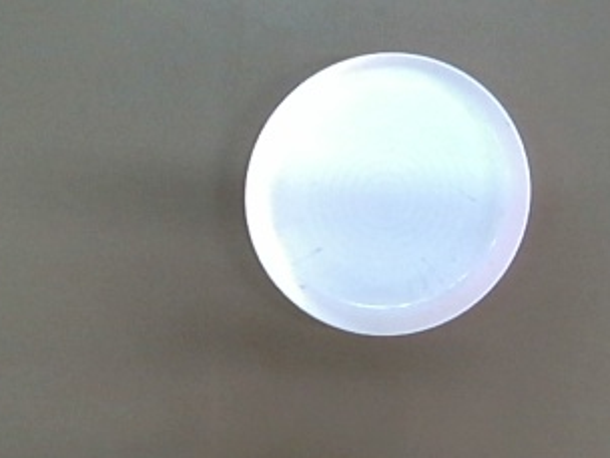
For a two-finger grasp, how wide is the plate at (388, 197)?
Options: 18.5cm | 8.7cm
18.5cm
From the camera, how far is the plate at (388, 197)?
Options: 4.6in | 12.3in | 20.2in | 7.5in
20.2in
